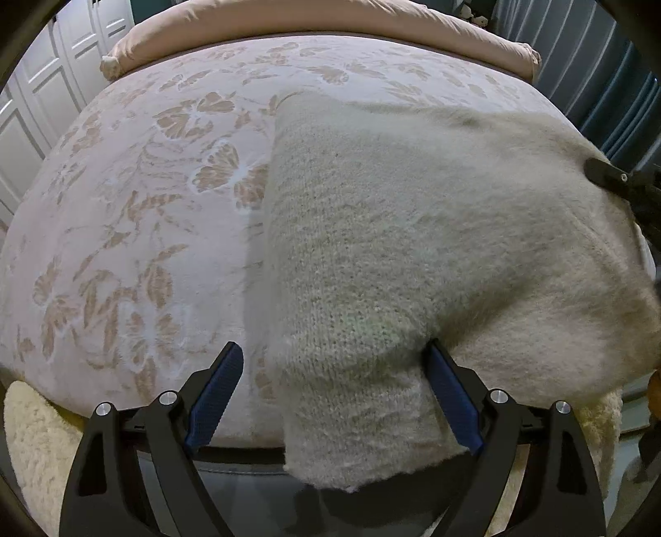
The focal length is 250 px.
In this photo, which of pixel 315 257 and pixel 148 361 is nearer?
pixel 315 257

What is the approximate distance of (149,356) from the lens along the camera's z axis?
0.459ft

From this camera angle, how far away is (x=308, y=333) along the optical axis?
0.094 meters

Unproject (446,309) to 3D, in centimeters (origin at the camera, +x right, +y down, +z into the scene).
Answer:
(5.1, 1.4, 10.2)

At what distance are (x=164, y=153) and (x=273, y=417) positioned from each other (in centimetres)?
29.1

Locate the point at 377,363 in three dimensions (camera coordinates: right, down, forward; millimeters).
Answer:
(18, 33, 91)

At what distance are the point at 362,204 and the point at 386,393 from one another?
0.081 m

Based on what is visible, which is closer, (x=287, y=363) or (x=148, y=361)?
(x=287, y=363)

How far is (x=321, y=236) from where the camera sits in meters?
0.107

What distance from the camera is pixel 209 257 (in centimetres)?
17.2

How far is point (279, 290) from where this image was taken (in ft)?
0.352

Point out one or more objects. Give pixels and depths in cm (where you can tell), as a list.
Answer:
- fluffy cream rug (32, 433)
- bed (144, 206): 19.0 cm
- cream knitted sweater (413, 231): 10.7 cm

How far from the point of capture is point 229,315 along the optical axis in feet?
0.512

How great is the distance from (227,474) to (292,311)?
0.425 feet

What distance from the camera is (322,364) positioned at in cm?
8.9

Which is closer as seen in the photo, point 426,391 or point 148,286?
point 426,391

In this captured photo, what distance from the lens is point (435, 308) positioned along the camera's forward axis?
10.1 cm

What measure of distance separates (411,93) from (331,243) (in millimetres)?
360
